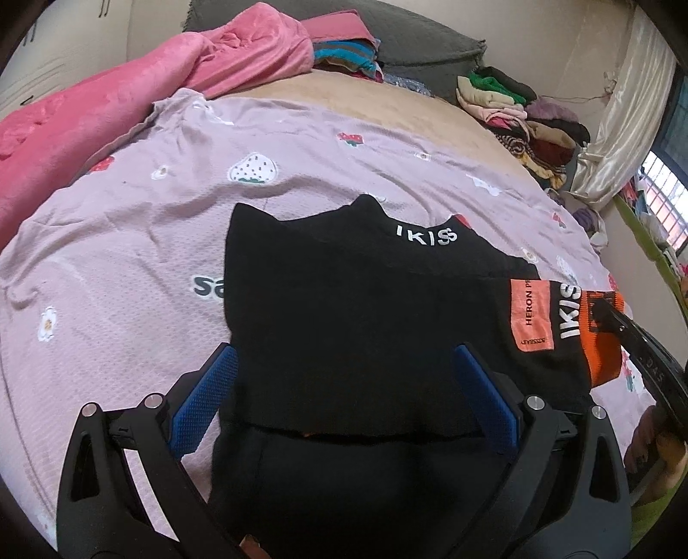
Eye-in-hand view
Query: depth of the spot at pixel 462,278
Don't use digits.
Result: twenty-four centimetres
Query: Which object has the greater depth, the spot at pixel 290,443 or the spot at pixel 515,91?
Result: the spot at pixel 515,91
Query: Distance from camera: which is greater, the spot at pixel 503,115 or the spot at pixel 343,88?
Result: the spot at pixel 503,115
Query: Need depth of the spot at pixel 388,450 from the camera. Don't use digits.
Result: fourteen centimetres
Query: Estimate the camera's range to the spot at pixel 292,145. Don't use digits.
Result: thirty-five centimetres
